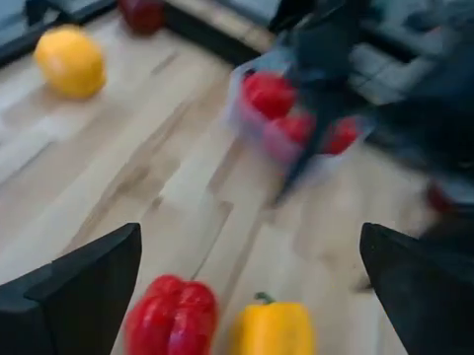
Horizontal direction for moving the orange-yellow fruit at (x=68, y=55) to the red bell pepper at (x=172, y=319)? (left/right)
Right
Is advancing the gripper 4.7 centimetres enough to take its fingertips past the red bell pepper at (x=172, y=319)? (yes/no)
No
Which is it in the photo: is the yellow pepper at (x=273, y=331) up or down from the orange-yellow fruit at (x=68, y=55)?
Down
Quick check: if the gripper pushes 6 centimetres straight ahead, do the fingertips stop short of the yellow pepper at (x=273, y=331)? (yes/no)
Yes
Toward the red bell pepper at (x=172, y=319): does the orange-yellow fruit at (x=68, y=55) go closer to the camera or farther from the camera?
Closer
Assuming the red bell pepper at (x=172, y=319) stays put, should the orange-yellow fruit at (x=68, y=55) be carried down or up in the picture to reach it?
Down
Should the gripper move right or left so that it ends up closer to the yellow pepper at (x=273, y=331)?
Right
